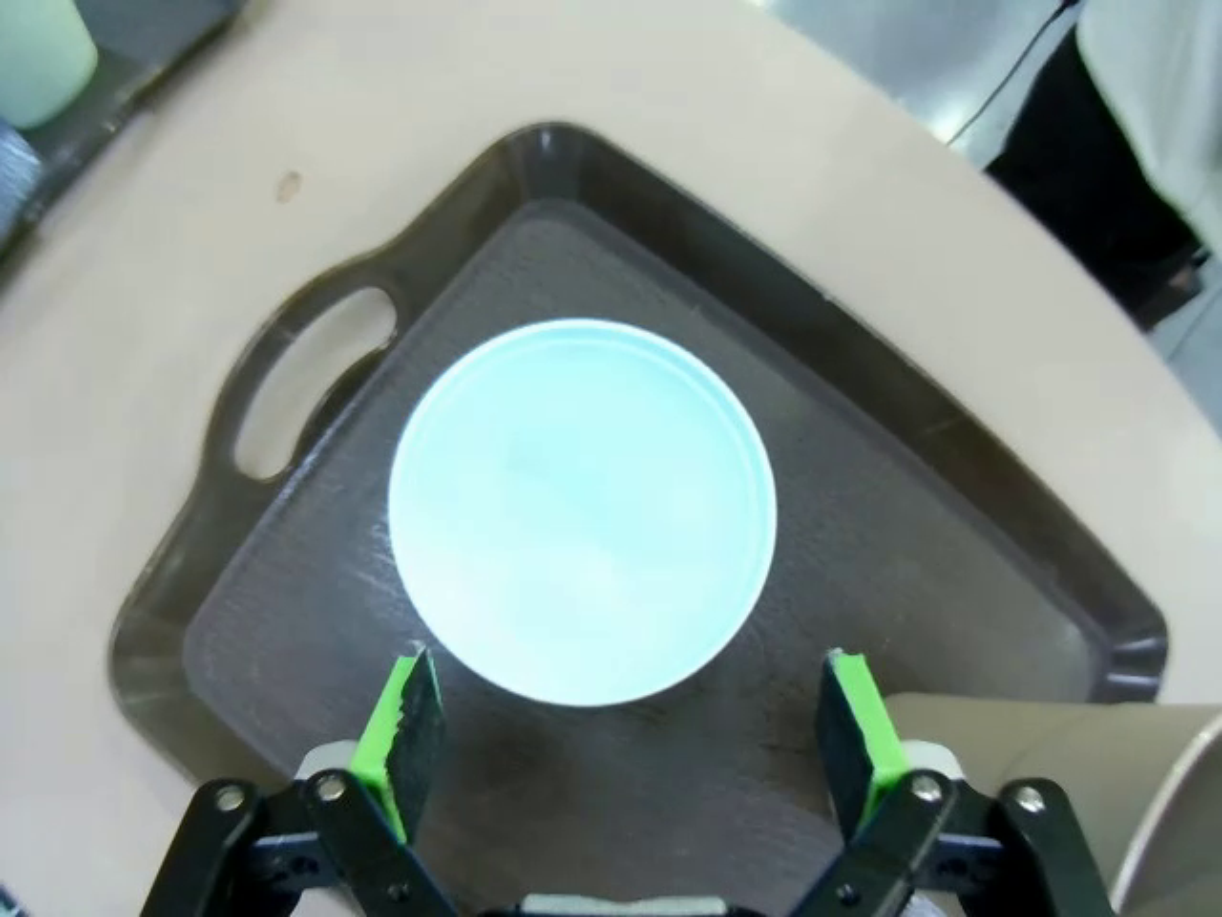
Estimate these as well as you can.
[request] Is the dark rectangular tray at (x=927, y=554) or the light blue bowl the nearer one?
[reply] It looks like the light blue bowl is nearer.
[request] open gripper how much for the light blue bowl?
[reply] roughly 111 mm
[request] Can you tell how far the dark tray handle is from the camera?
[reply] Depth: 224 mm.
